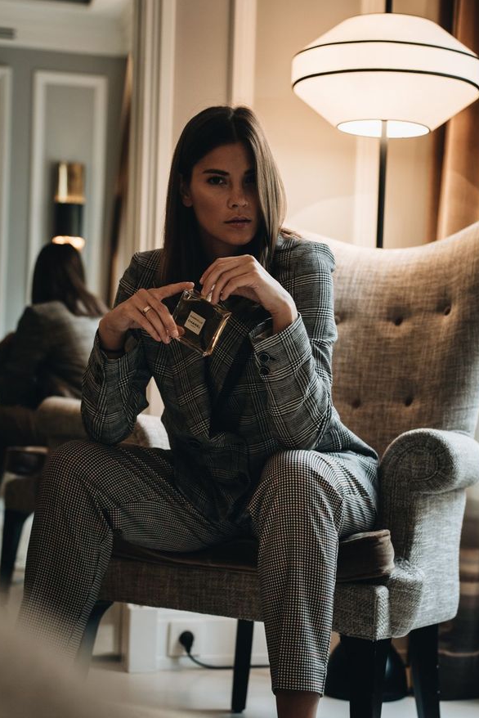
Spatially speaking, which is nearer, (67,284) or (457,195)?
(457,195)

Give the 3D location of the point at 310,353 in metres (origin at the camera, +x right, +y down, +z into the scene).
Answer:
(0.11, -0.01, 1.55)

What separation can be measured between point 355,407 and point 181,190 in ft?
2.05

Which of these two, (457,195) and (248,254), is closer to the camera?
(248,254)

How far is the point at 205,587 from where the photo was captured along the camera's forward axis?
1.67 m

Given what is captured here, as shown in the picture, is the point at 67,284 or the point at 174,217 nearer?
the point at 174,217

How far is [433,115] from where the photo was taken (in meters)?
2.23

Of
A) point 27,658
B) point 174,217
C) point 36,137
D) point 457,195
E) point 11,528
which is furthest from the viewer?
point 36,137

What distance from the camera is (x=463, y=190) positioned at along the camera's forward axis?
2426 mm

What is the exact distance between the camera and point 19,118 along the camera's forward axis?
222 inches

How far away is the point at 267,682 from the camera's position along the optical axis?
2362 mm

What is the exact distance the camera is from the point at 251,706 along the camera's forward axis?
216 cm

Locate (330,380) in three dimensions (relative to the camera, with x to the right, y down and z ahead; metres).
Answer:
(0.15, 0.04, 1.65)

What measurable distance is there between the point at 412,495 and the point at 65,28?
4.69 m

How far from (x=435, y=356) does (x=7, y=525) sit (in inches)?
59.9

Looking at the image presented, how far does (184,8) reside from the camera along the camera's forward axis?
2.45 meters

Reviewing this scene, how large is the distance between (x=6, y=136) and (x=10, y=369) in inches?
108

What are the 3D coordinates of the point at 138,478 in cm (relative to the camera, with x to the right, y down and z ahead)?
(-16, 19, 158)

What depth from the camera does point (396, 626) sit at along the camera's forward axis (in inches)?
62.9

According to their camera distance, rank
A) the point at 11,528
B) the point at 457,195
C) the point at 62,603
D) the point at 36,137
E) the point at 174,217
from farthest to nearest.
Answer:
the point at 36,137 > the point at 11,528 > the point at 457,195 > the point at 174,217 > the point at 62,603

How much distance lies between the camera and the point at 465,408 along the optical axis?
1.92 meters

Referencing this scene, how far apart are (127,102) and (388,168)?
9.29 ft

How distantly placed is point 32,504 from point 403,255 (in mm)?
1282
